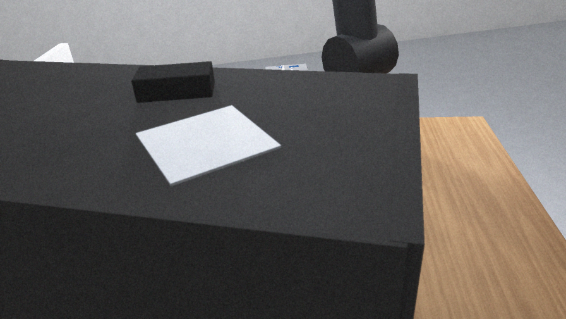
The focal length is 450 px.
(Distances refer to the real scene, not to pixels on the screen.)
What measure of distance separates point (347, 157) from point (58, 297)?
0.805ft

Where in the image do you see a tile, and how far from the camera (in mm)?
[204, 143], 350 mm

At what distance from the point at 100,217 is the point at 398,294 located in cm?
19.1

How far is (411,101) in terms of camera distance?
1.303 ft

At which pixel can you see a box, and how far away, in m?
[174, 81], 0.418 m

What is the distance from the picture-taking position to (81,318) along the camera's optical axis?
0.359 metres

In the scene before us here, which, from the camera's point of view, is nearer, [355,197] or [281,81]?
[355,197]

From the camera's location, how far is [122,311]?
0.341m

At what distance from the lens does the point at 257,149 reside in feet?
1.110

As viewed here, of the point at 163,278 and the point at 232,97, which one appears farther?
the point at 232,97

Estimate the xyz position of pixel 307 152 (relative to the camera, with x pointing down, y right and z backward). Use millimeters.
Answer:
(-5, 18, -336)

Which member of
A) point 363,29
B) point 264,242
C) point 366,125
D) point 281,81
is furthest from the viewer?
point 363,29

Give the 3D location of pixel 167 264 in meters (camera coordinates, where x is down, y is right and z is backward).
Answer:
(0.069, -0.077, -0.300)

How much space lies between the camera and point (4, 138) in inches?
14.95

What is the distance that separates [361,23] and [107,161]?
2.062 feet

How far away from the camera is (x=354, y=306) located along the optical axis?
0.280 meters

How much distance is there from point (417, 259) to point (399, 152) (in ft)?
0.314

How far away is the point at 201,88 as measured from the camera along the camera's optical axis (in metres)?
0.423

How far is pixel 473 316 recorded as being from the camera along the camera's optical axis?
0.603m
